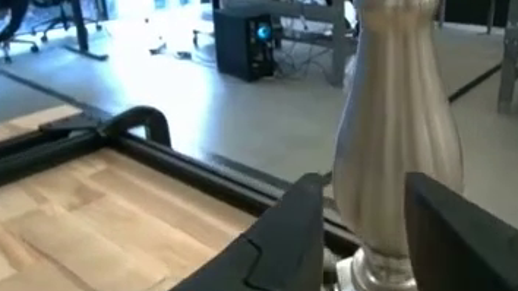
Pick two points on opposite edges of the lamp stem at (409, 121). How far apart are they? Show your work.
True span: about 4.9 cm
Edges: (342, 117), (454, 125)
Apparent span = sqrt((454 - 342)^2 + (125 - 117)^2) = 112 px
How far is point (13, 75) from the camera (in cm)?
355.8
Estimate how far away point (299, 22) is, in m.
3.676
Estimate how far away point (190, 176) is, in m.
0.478
